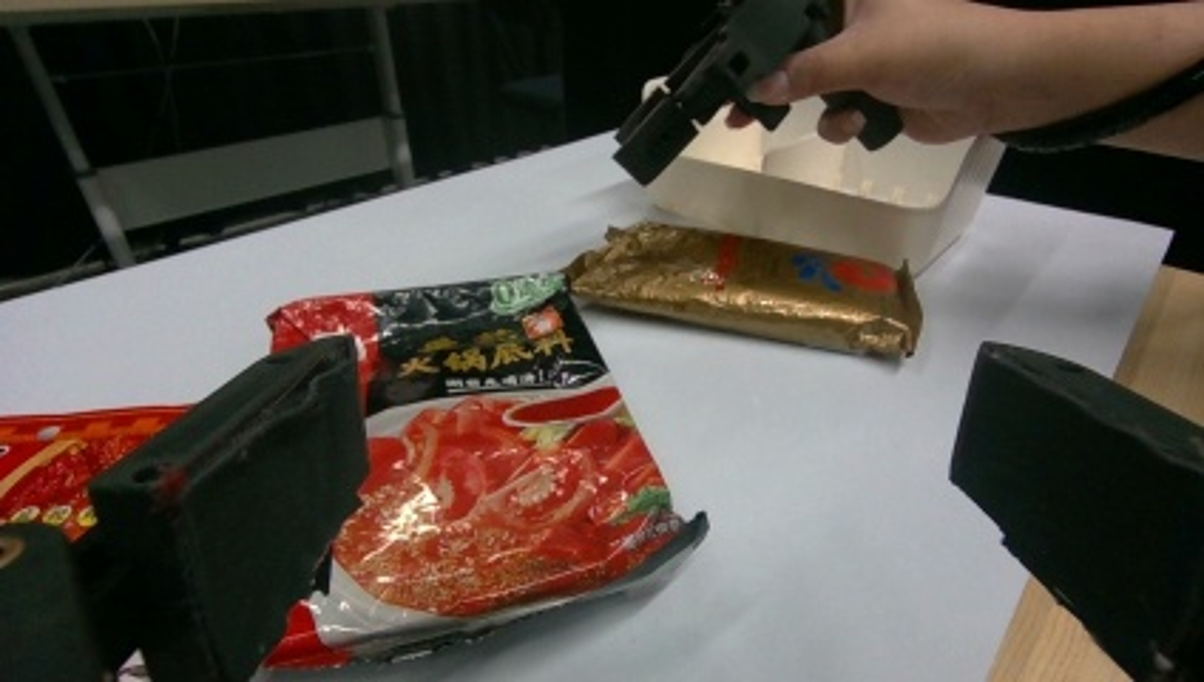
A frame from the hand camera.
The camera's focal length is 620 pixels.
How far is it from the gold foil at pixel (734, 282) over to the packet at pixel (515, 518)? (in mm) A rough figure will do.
197

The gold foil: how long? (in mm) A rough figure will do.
187

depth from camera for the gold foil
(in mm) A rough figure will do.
337

